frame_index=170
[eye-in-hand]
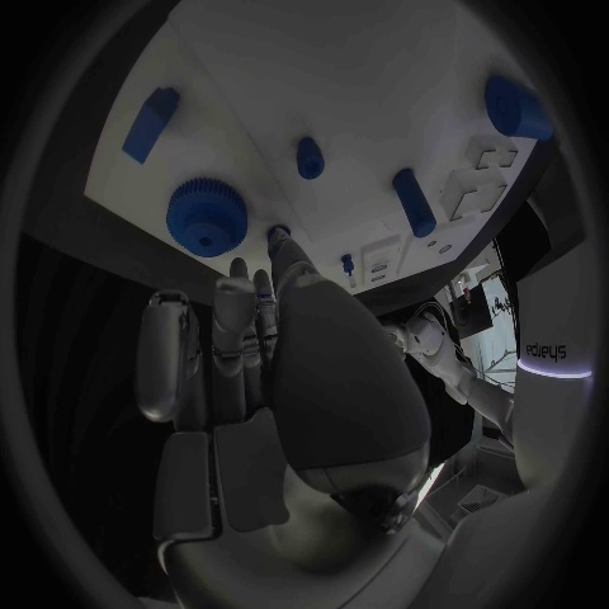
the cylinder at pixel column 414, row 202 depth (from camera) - 85 mm
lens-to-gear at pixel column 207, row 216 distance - 94 mm
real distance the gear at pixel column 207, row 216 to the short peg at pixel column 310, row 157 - 70 mm
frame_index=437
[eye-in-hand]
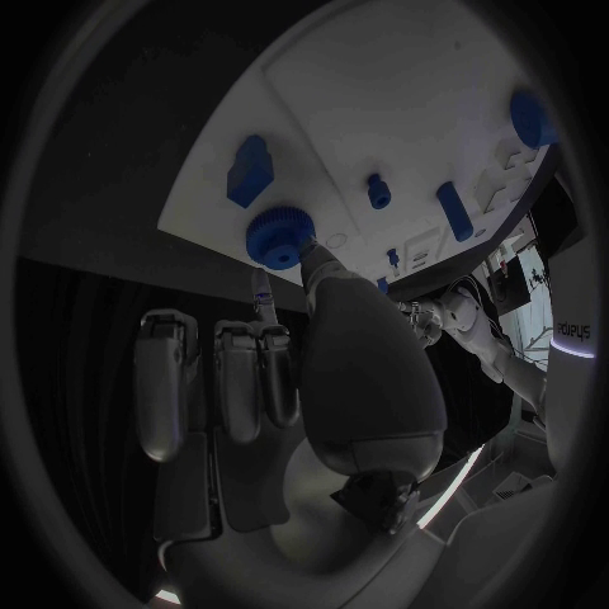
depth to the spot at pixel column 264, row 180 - 67 mm
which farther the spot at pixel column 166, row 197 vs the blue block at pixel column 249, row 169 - the spot at pixel column 166, row 197
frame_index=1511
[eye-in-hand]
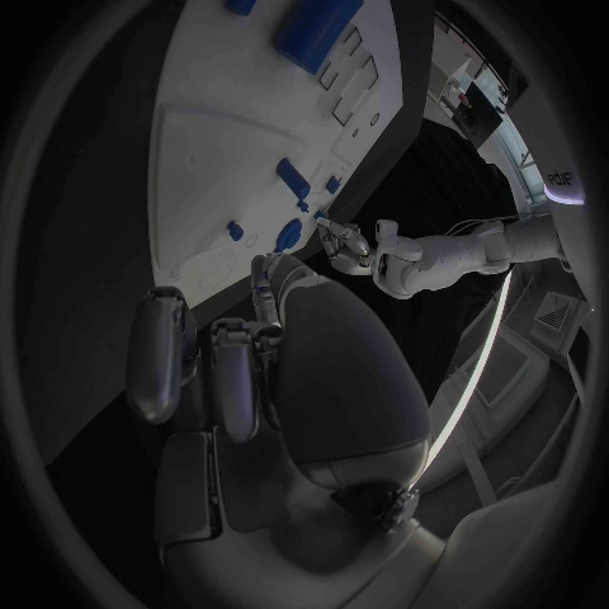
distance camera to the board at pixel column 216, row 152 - 93 mm
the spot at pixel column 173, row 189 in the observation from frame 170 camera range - 84 mm
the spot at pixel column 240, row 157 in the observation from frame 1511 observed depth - 112 mm
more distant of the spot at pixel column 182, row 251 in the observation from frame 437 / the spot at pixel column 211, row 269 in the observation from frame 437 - the spot at pixel column 211, row 269 in the observation from frame 437
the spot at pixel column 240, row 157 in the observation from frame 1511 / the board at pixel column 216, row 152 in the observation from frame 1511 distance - 23 mm
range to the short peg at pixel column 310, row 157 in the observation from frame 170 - 68 mm
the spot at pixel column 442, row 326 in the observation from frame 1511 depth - 964 mm
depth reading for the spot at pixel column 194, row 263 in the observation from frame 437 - 156 mm
